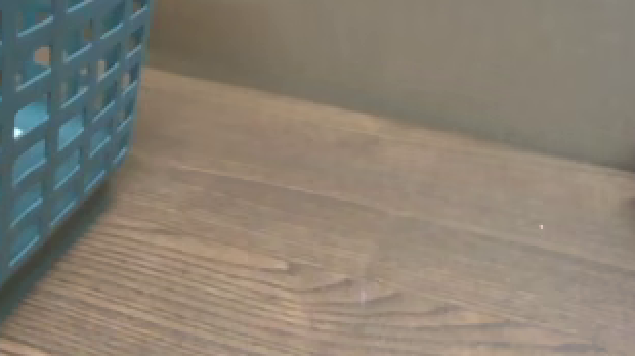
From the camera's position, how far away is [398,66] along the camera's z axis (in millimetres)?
622

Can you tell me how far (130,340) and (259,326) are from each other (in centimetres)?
6.9

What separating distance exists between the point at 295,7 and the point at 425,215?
0.245 metres

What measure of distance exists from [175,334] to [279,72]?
361 mm

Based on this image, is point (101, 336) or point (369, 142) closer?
point (101, 336)

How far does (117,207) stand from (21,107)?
179mm

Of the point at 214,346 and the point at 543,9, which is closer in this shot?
the point at 214,346

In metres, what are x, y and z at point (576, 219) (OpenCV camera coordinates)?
(0.192, 0.031, 0.519)

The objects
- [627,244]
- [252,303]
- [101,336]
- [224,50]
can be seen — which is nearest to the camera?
[101,336]

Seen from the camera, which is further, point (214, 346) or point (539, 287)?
point (539, 287)

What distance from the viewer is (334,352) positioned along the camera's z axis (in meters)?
0.352

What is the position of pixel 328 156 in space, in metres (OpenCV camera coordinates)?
(0.008, -0.018, 0.547)

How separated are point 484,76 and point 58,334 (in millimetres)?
431

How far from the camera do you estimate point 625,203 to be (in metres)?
0.556

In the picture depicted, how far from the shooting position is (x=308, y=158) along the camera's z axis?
538 mm

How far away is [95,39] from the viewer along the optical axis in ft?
1.024

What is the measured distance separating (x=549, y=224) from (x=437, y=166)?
101mm

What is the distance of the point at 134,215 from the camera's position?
428 millimetres

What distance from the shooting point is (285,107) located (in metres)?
0.621

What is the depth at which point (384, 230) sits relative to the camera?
0.464 metres

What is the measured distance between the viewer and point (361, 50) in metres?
0.623

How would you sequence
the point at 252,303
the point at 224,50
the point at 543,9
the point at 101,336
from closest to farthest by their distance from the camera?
the point at 101,336 → the point at 252,303 → the point at 543,9 → the point at 224,50

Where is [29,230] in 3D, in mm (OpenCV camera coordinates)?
(-157, 29, 349)
